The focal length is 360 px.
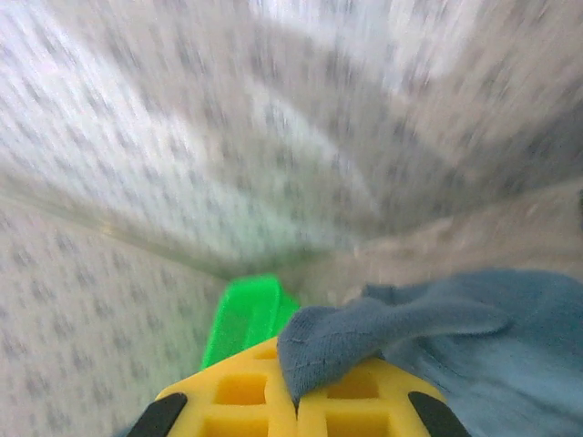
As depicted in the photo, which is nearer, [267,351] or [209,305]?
[267,351]

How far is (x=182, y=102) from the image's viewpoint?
0.483m

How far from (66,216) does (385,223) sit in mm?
727

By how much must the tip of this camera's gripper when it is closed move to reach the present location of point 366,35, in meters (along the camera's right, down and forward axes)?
(0.075, -0.224, 0.268)

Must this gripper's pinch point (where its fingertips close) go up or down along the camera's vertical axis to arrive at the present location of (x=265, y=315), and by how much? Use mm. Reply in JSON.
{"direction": "down", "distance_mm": 217}

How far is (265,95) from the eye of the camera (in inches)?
17.74

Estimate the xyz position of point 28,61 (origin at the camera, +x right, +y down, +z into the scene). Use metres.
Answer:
(-0.343, -0.205, 0.458)

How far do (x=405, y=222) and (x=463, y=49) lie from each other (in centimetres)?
36.0

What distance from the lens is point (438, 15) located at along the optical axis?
1.095ft

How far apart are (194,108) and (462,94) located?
13.44 inches

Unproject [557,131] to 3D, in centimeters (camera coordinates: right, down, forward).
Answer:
(32.6, -10.7, 43.2)

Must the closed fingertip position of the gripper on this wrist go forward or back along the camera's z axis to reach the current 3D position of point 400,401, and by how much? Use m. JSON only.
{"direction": "back", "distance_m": 0.033}

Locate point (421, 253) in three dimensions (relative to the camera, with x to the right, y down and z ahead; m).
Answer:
(0.235, 0.063, 0.648)

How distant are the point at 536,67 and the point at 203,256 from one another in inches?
32.63

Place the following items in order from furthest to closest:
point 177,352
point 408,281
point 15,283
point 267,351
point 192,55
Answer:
point 177,352 → point 15,283 → point 408,281 → point 192,55 → point 267,351

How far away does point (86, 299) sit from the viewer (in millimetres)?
817

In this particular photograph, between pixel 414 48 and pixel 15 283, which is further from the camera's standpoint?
pixel 15 283

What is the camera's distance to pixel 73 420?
0.736 meters

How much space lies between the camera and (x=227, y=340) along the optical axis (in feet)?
3.031

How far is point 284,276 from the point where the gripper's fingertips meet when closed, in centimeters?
85.8

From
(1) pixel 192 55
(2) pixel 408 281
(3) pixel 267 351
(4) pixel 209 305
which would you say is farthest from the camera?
(4) pixel 209 305

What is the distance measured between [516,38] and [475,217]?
32.0 cm

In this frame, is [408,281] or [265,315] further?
[265,315]

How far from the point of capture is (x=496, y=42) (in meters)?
0.348

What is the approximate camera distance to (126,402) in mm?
806

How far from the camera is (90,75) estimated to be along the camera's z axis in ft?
1.518

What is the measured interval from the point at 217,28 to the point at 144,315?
2.416 ft
